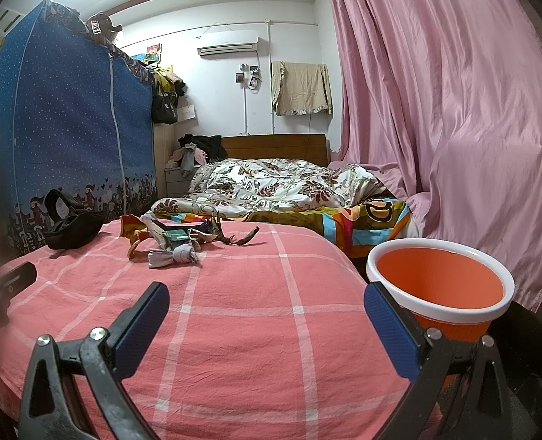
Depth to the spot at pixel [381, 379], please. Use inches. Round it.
5 in or so.

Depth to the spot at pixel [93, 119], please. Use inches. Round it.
37 in or so.

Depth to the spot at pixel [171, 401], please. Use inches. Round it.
4 in or so.

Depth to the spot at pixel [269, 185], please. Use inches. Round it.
49 in or so.

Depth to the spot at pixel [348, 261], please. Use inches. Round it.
14 in or so.

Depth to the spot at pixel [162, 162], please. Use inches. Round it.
88 in or so.

